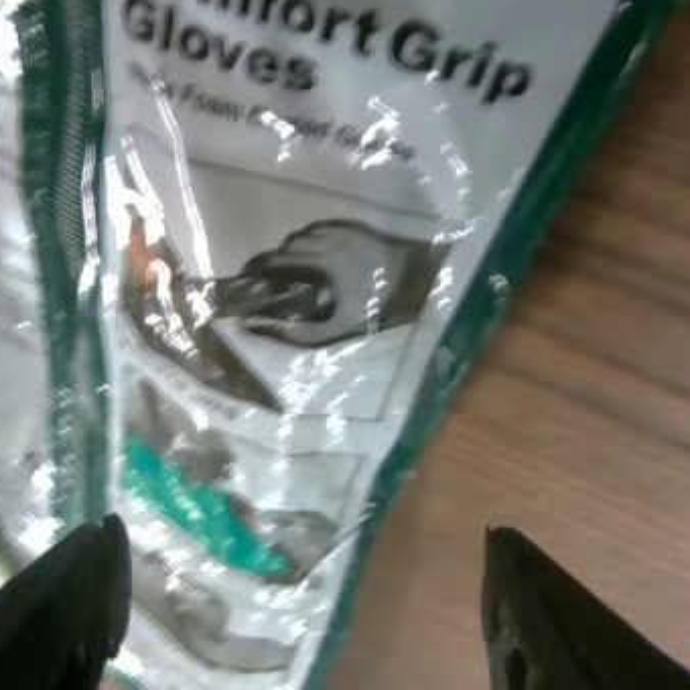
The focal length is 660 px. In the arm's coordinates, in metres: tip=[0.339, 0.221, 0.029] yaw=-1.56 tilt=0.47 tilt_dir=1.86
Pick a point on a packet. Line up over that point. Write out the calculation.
Packet: at (315, 122)
Where the gripper would land: (350, 460)
Error right in the image ≈ -0.006 m
Error up in the image ≈ 0.057 m
Image right, in the arm's axes = (cos(yaw), sin(yaw)) = (cos(-1.56), sin(-1.56)) = (0.011, -1.000)
Image up, in the arm's axes = (-sin(yaw), cos(yaw)) = (1.000, 0.011)
Move = error right * image right + error up * image up = -0.006 * (0.011, -1.000) + 0.057 * (1.000, 0.011) = (0.057, 0.007) m
Goal = tip + move = (0.339, 0.221) + (0.057, 0.007) = (0.396, 0.228) m
Length of the move = sqrt(0.057^2 + 0.007^2) = 0.057 m
Lined up to begin with (within 0.02 m)? 0.057 >= 0.02, so no
